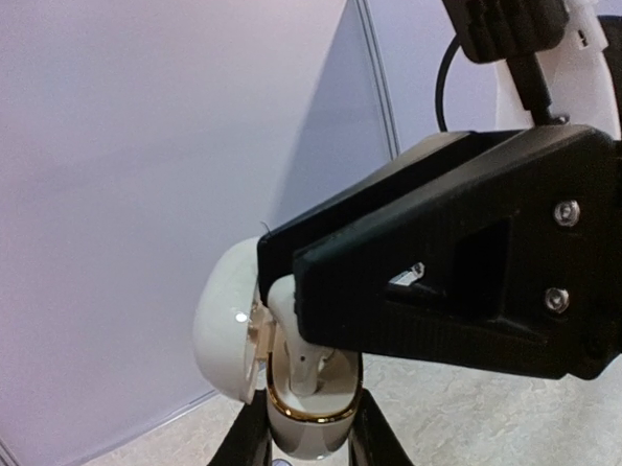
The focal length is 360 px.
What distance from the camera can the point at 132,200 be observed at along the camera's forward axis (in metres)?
0.58

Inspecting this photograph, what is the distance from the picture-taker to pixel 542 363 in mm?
69

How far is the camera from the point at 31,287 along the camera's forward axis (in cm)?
47.1

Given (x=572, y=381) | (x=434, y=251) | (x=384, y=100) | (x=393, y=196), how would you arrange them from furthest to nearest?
(x=384, y=100) → (x=572, y=381) → (x=393, y=196) → (x=434, y=251)

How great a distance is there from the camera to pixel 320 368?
0.07m

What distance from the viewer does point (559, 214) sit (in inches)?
2.58

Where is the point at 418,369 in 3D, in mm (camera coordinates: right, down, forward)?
(207, 264, 633)

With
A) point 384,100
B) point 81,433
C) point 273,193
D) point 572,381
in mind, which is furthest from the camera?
point 384,100

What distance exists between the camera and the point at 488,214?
0.198 feet

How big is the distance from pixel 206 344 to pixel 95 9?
70.7 centimetres

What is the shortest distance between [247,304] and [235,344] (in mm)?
10

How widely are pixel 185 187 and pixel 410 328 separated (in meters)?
0.65

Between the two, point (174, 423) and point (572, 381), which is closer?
point (572, 381)

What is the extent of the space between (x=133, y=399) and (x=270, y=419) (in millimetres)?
680

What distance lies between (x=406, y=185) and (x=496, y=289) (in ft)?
0.12

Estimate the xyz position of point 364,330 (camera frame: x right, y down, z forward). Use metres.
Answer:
(0.009, 0.017, 0.060)

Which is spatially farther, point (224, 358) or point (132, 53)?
point (132, 53)

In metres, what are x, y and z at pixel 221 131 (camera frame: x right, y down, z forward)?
(-0.183, -0.207, 0.688)

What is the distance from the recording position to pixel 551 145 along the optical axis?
61 mm

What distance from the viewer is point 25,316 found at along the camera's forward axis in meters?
0.46

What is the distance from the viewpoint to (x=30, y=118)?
0.45 meters

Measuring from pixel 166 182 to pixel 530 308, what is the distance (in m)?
0.65
